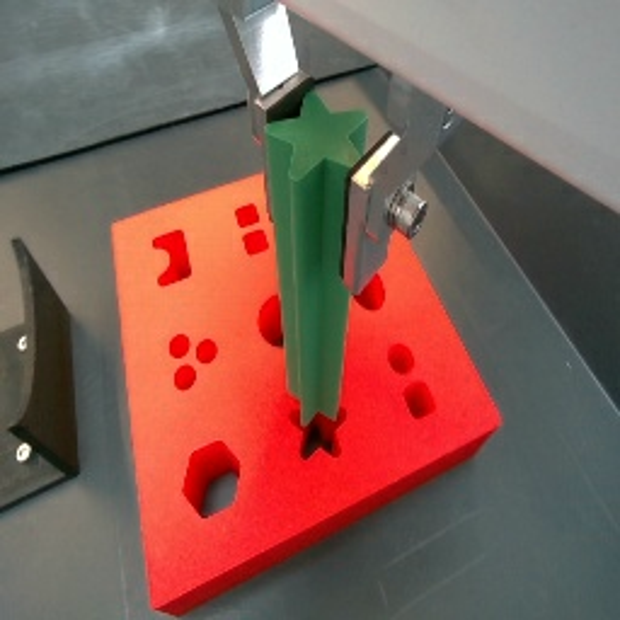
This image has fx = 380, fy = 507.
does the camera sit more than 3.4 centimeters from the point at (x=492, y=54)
yes
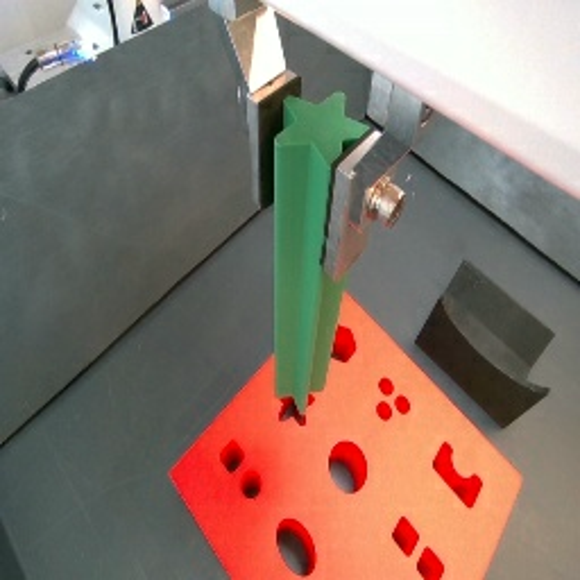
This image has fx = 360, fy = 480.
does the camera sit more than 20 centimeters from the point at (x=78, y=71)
yes
